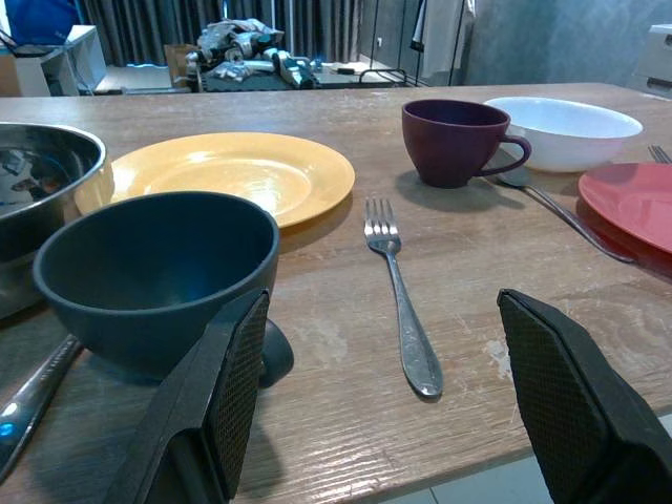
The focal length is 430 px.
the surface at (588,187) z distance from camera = 38.4 centimeters
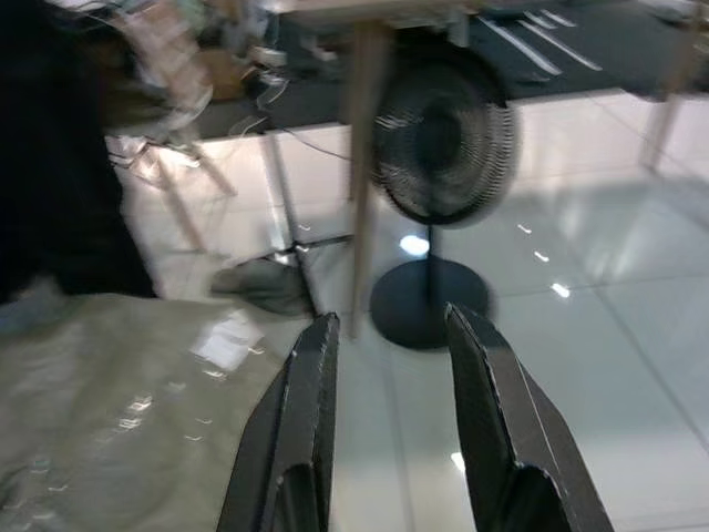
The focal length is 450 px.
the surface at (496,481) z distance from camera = 7.2 centimeters
